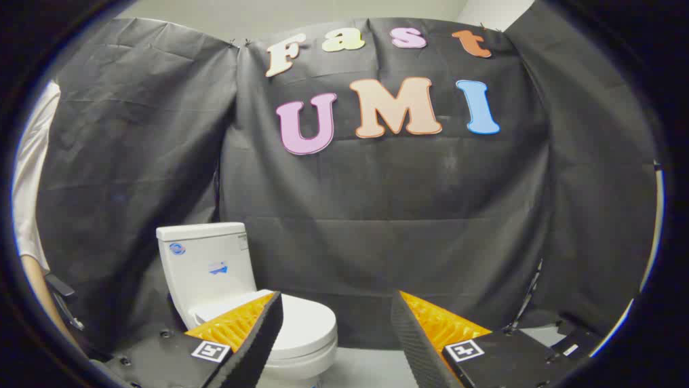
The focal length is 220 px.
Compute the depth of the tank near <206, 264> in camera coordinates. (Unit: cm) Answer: Roughly 59.9 centimetres
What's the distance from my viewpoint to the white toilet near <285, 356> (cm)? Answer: Roughly 35.6 centimetres
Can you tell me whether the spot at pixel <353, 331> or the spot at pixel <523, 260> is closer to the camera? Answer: The spot at pixel <523, 260>
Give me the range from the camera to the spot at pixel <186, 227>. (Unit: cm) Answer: Roughly 58.1 centimetres
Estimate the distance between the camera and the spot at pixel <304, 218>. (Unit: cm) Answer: Roughly 92.5 centimetres
